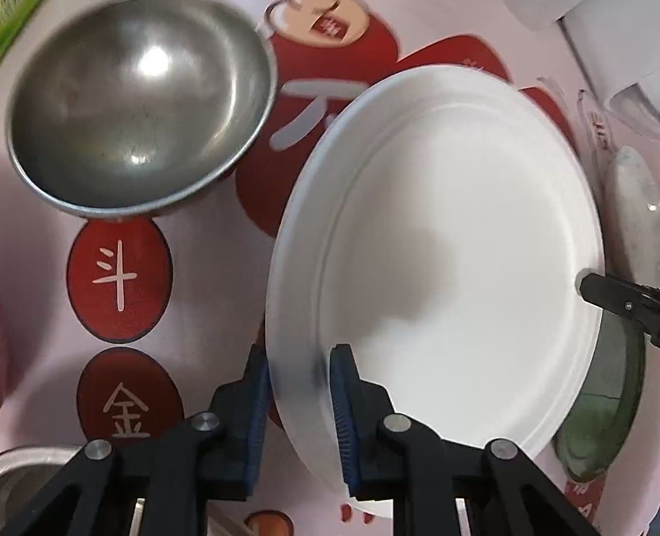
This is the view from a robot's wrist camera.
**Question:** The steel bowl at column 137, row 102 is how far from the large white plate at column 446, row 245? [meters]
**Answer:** 0.156 m

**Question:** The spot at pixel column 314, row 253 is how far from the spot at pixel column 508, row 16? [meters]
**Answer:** 0.365 m

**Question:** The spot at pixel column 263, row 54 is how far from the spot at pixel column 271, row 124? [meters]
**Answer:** 0.057 m

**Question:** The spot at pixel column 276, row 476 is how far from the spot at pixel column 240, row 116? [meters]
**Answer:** 0.168 m

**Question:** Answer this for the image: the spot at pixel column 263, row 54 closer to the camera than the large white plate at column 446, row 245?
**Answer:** yes

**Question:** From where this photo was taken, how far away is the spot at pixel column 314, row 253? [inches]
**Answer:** 4.9 in

